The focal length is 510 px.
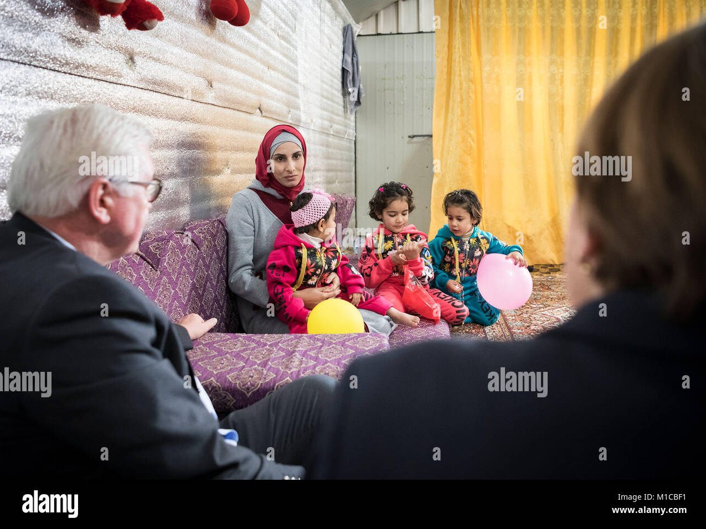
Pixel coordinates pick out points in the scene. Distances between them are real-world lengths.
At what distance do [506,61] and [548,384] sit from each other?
16.6 feet

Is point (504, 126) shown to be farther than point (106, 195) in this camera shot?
Yes

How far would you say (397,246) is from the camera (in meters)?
2.88

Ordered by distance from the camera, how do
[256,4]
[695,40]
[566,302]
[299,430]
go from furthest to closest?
1. [566,302]
2. [256,4]
3. [299,430]
4. [695,40]

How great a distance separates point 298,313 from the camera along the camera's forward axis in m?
2.15

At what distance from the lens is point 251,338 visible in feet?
5.95

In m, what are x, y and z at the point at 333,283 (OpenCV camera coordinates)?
(-0.09, 0.09, 2.36)

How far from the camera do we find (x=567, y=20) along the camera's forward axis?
4881 mm

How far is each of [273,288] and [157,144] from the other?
733 millimetres

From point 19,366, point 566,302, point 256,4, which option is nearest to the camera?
point 19,366

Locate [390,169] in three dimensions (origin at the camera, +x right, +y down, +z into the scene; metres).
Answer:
(0.47, -1.19, 6.34)

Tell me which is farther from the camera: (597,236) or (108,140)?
(108,140)

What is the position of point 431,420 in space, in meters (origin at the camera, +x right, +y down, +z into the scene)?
(0.09, 0.18, 0.58)

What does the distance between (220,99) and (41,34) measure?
124 centimetres

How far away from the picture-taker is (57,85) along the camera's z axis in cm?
142

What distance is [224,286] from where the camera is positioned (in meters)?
2.25

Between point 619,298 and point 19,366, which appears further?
point 19,366

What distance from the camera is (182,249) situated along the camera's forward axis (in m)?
1.88

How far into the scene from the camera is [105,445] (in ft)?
2.35

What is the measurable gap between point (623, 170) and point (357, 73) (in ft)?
18.4

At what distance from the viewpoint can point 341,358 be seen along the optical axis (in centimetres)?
159

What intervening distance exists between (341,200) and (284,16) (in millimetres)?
1407

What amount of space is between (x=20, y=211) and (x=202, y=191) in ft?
5.28
